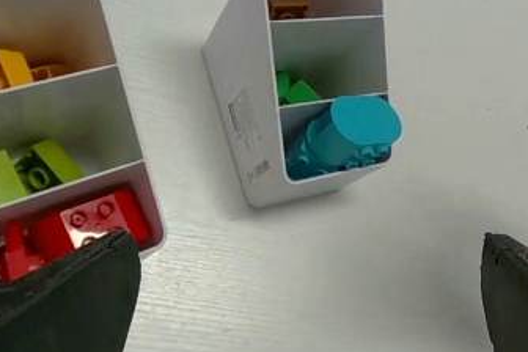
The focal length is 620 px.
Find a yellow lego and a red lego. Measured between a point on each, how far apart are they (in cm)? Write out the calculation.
Yellow lego: pixel (3, 68), depth ~ 33.8 cm
Red lego: pixel (63, 230), depth ~ 34.3 cm
Offset across the image ~ 9.5 cm
Depth offset = 34.3 - 33.8 = 0.5 cm
Straight-line distance = sqrt(offset across the image**2 + depth offset**2) = sqrt(9.5**2 + 0.5**2) = 9.5 cm
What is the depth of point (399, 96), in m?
0.58
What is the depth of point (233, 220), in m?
0.46
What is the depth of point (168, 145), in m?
0.46
